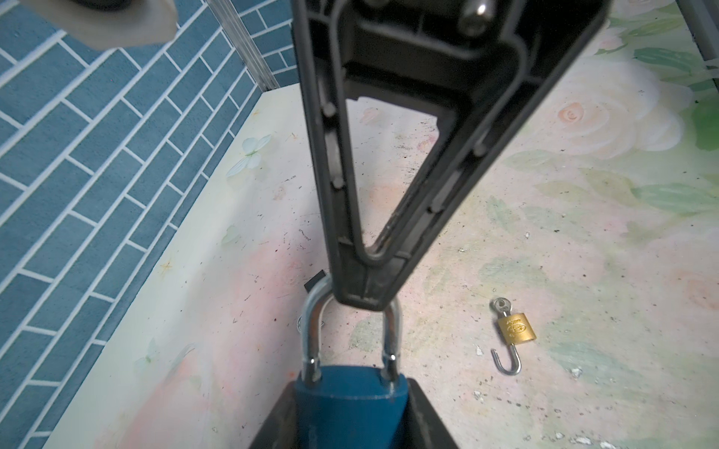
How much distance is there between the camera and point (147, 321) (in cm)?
39.2

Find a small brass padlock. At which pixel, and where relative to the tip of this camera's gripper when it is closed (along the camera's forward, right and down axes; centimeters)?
(515, 328), offset (10.7, 13.4, 1.1)

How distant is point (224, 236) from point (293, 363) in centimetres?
24.7

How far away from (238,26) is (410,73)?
2.340 ft

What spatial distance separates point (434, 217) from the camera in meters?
0.067

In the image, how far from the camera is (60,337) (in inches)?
14.95

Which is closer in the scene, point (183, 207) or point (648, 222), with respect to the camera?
point (648, 222)

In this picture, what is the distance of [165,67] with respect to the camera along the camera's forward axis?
47.5 cm

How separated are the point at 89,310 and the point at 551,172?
26.26 inches

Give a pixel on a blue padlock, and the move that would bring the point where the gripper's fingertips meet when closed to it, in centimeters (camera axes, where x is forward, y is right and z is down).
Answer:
[350, 404], offset (-1.6, 0.1, -0.5)

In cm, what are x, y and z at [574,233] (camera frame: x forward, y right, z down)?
(22.6, 20.2, -1.0)

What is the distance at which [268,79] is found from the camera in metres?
0.659

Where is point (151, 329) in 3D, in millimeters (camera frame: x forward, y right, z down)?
(379, -299, 118)

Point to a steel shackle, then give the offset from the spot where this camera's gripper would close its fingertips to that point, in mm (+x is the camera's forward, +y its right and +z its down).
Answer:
[313, 334], offset (-6, -12, -22)

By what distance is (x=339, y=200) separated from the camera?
0.219ft

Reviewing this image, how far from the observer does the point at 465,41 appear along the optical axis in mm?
56

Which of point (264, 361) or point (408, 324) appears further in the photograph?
point (264, 361)

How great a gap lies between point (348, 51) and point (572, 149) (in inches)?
12.32

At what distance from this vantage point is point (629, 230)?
212 mm

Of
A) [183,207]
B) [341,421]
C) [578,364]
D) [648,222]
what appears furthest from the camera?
[183,207]
